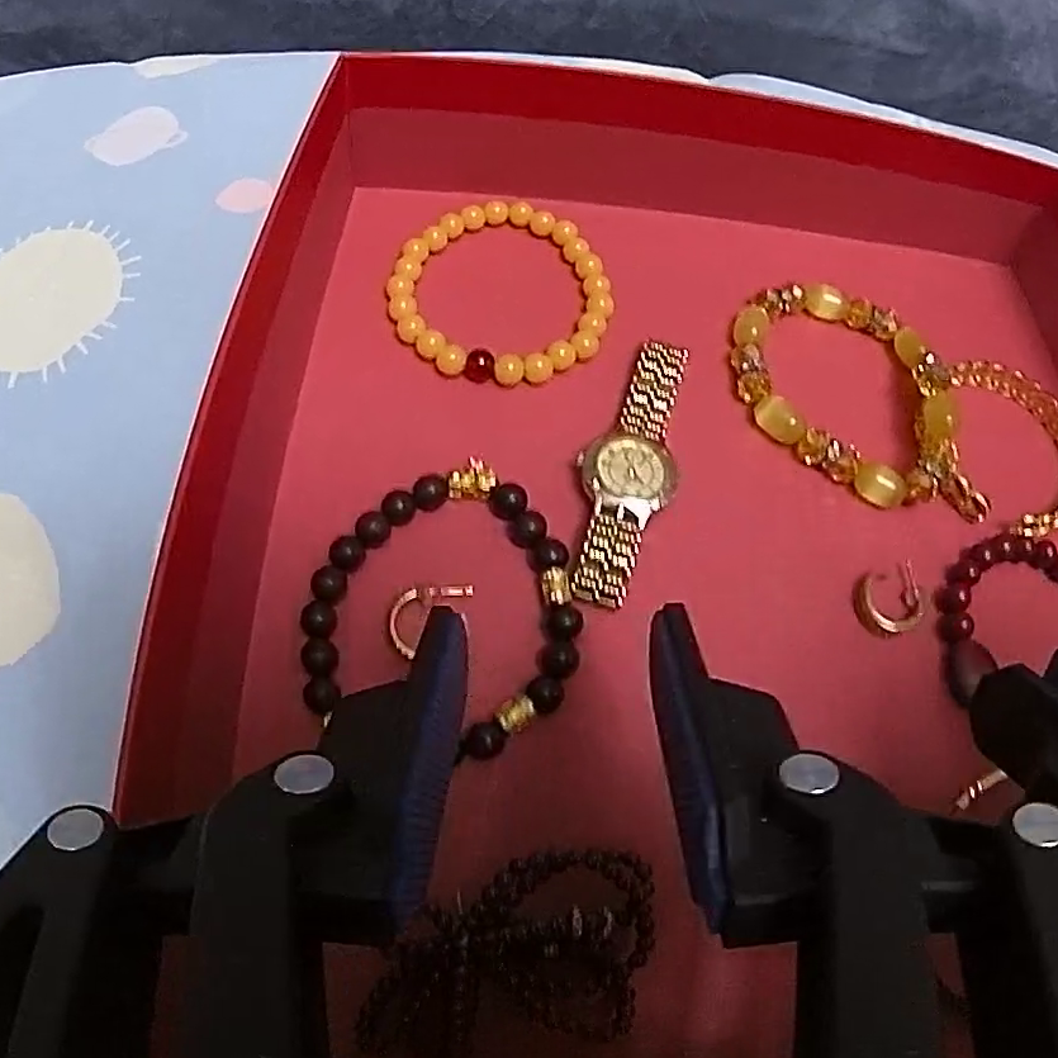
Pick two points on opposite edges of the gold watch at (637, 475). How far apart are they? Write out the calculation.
True size ≈ 2.3 cm
Endpoints: (579, 471), (677, 479)
Size in the image = √((677 - 579)² + (479 - 471)²) = 98 px
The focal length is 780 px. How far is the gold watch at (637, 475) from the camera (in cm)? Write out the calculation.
Depth = focal length × true size / size in the image = 780 × 2.3 / 98 = 18.3 cm
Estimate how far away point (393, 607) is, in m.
0.16
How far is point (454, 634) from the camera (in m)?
0.11
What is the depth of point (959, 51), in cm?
65.0
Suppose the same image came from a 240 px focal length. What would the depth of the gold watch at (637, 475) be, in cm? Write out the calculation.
Depth = focal length × true size / size in the image = 240 × 2.3 / 98 = 5.6 cm
